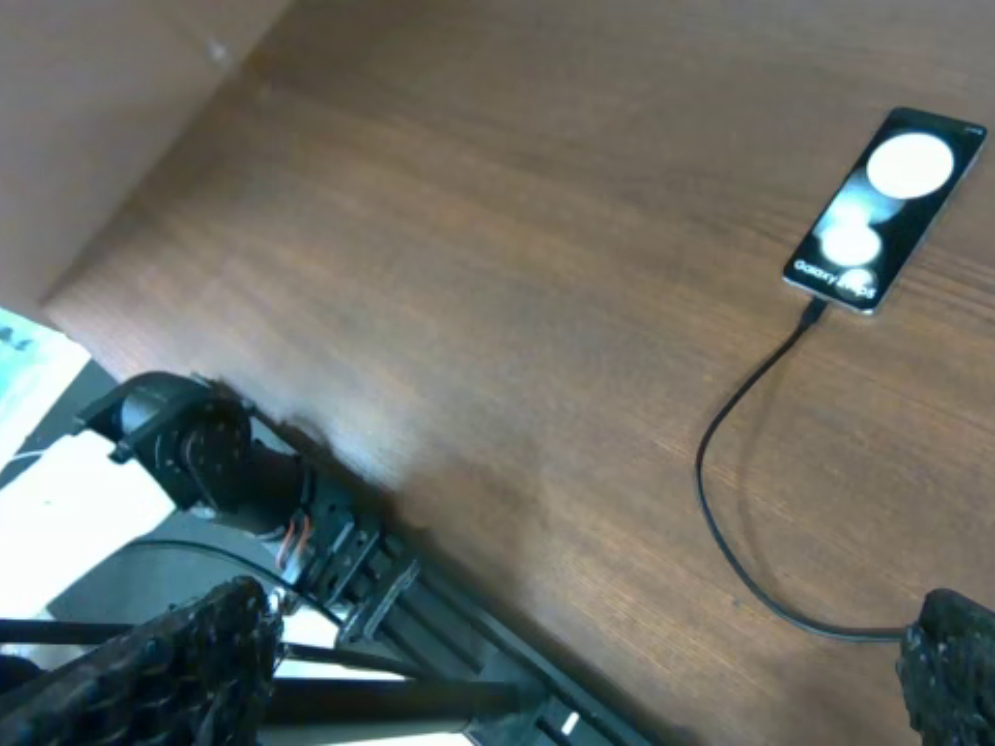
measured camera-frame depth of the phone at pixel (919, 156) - 48cm
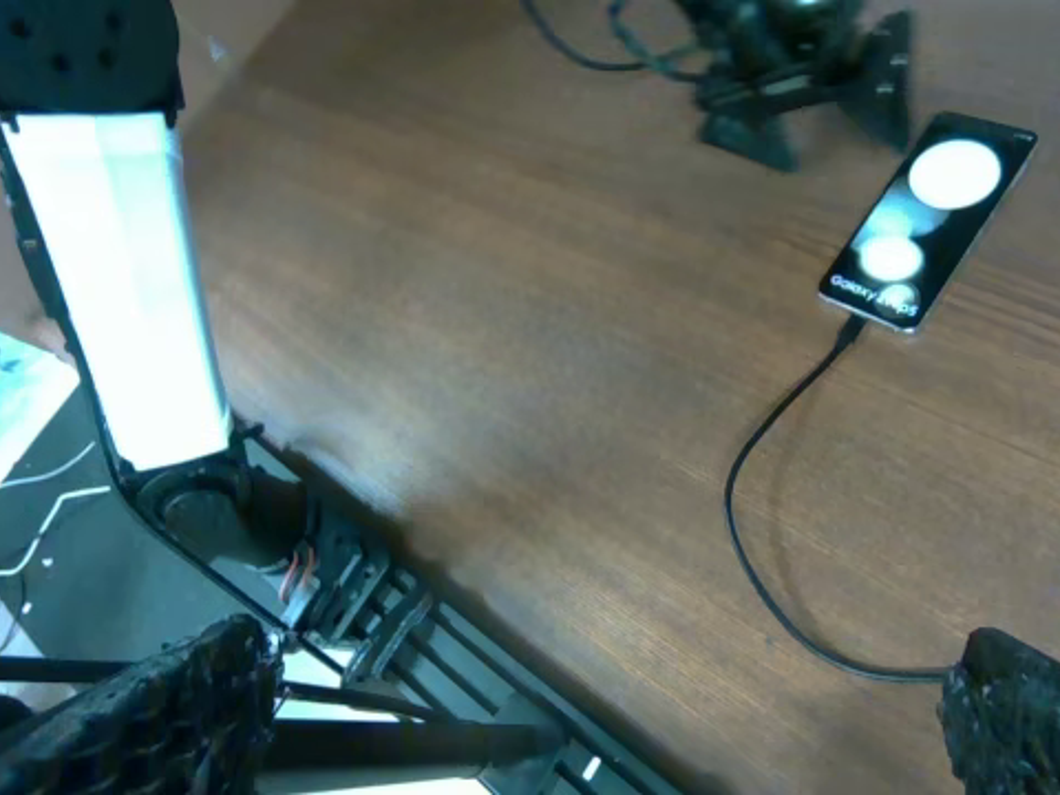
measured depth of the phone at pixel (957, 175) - 48cm
